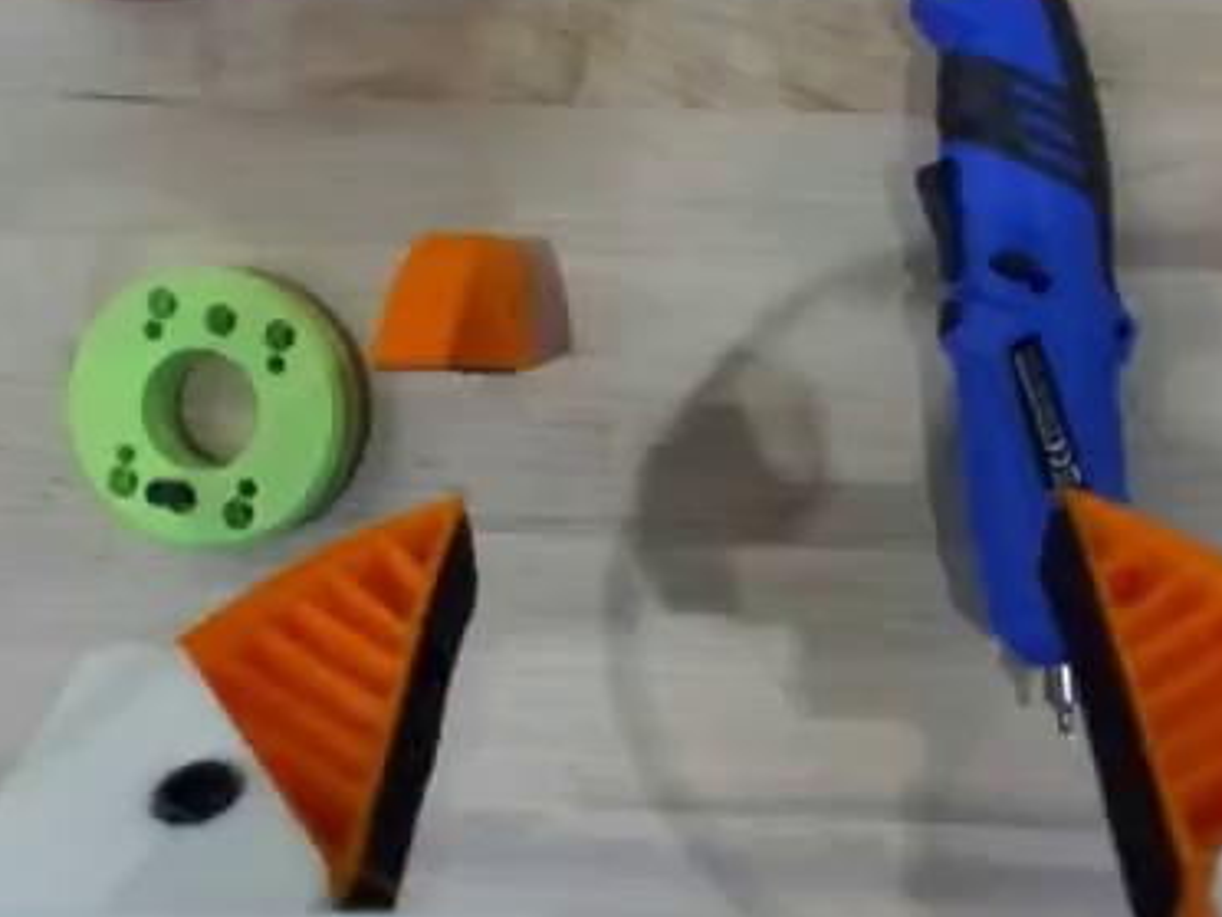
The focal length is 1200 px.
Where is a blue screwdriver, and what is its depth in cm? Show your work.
Position in the image: (1019, 294)
Endpoints: (942, 339), (1127, 314)
Span in pixels = √((1127 - 942)² + (339 - 314)²) = 187 px
Physical span ≈ 5.3 cm
Distance = focal length · physical span / span in pixels = 1200 · 5.3 / 187 = 34.0 cm
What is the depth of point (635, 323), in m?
0.38
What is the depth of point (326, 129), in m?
0.38
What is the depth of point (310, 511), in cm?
38.3
